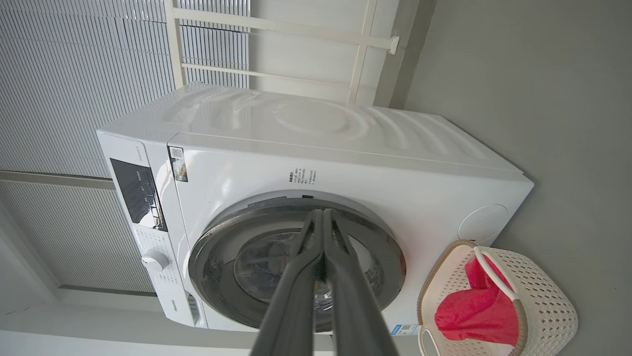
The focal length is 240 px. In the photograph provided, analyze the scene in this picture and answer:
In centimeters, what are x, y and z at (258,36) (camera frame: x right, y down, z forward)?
(-28.2, -81.9, 121.8)

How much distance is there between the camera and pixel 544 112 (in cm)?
48.3

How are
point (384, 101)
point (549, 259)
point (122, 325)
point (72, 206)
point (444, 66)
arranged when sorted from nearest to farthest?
point (549, 259) → point (444, 66) → point (384, 101) → point (72, 206) → point (122, 325)

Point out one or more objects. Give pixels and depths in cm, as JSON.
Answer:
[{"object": "door", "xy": [263, 267], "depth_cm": 62.2}, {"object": "railing", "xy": [207, 44], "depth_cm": 122.3}]

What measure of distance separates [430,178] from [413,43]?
0.869 meters

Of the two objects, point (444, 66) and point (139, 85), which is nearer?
point (444, 66)

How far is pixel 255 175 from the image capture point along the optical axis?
44.7cm

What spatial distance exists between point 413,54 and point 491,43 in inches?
18.00

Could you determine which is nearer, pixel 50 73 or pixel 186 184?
pixel 186 184

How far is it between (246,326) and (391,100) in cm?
111.6

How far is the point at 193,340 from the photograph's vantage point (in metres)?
1.970

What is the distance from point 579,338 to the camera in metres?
0.374

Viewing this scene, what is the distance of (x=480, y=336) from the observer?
0.462 meters

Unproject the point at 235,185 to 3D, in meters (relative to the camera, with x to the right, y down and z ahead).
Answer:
(-0.149, -0.024, 0.458)

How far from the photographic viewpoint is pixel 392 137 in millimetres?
564

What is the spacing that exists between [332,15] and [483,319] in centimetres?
136.5

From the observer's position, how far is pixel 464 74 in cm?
74.8

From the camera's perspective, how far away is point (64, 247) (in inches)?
76.37
